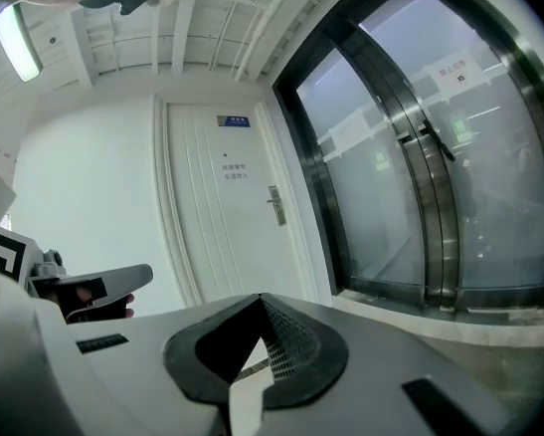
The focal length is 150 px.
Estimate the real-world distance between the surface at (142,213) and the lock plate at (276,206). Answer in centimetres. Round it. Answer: My estimate is 98 centimeters.
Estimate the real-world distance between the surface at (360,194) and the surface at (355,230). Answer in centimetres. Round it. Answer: My estimate is 31 centimeters.
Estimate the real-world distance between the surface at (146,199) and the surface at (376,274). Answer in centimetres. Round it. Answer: My estimate is 179 centimeters.
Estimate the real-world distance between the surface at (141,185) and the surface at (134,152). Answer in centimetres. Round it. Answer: My estimate is 26 centimeters.
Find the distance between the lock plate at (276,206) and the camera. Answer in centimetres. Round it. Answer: 124 centimeters from the camera.
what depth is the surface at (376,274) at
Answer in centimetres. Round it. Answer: Maybe 109 centimeters.
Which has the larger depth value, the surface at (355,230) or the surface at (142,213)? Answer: The surface at (355,230) is deeper.
